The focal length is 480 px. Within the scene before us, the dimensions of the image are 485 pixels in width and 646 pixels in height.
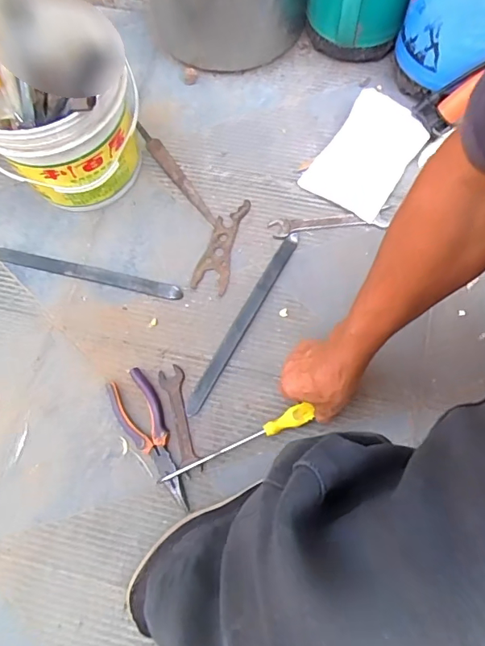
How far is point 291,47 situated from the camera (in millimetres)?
812

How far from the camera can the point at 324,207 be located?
0.717 meters

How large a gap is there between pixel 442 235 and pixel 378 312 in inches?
3.76

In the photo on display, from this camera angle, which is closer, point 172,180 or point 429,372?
point 429,372

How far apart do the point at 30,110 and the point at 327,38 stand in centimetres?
46.6

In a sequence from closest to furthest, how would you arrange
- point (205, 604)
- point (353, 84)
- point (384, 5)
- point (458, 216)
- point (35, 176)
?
point (205, 604) → point (458, 216) → point (35, 176) → point (384, 5) → point (353, 84)

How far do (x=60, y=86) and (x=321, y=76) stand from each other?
0.424 m

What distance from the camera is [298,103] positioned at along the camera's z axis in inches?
30.71

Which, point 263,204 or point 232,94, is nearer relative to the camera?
point 263,204

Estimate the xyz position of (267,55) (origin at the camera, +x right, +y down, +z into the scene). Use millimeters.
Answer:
(41, -441, 800)

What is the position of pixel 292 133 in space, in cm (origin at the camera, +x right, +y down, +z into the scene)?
(7.9, -29.9, 76.3)

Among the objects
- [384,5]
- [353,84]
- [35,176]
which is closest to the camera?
[35,176]

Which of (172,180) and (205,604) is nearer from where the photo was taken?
(205,604)

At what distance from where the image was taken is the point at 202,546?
0.373m

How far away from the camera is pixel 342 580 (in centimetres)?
12.7

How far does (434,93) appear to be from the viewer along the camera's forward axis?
71.5 cm

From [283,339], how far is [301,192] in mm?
231

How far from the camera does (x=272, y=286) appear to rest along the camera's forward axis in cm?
67.7

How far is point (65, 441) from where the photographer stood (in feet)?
2.005

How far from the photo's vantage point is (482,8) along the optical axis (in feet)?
1.929

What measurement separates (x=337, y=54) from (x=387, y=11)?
0.094 m

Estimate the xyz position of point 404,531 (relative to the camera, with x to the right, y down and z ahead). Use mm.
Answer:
(45, 58, 134)

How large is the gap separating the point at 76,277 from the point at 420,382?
1.607 ft
